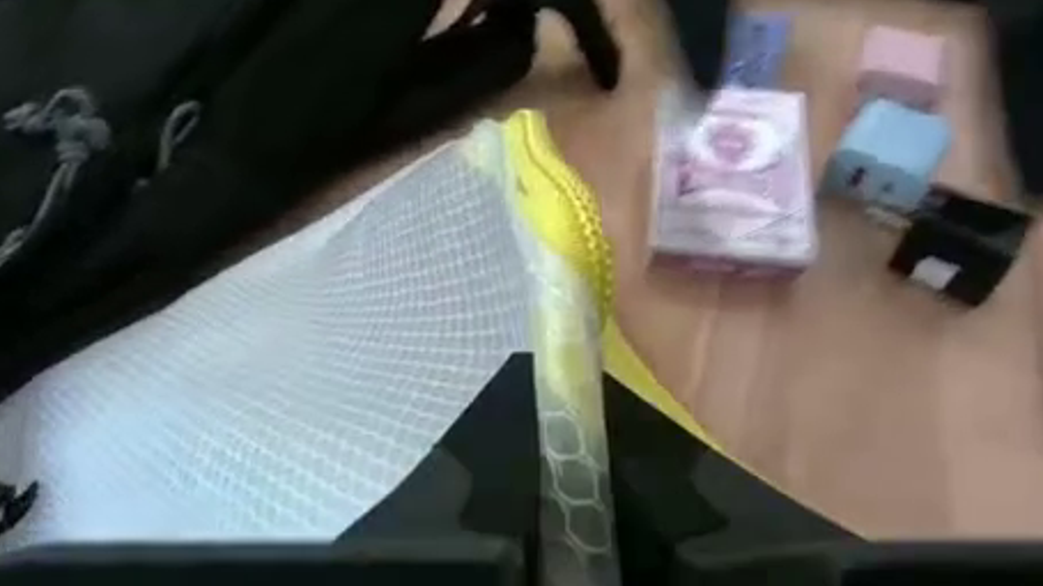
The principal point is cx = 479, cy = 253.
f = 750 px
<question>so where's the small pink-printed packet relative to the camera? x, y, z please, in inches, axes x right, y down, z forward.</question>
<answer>(4.4, -1.5, 13.1)</answer>
